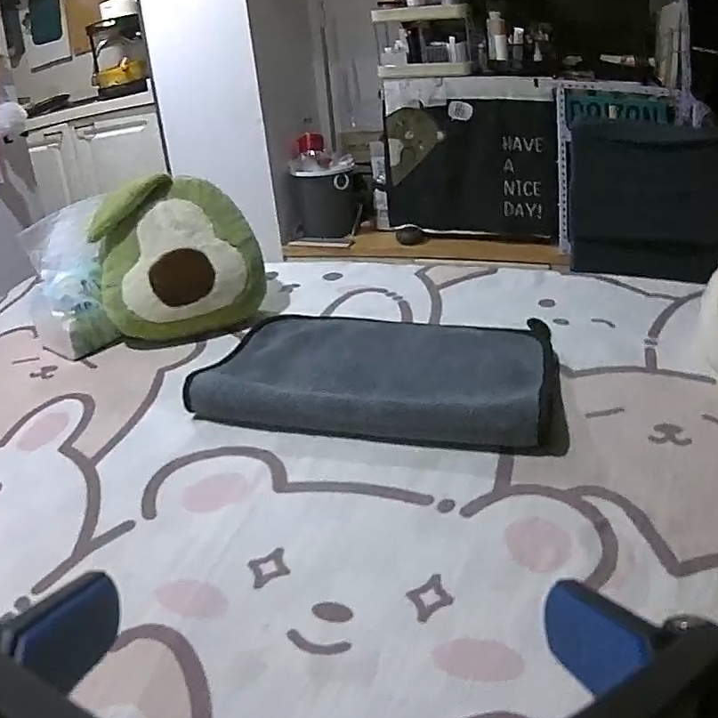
> Where should a text box go to avoid covering the avocado plush, right or left?
right
> Would the avocado plush mostly fit inside a crop of the image's right half?
no
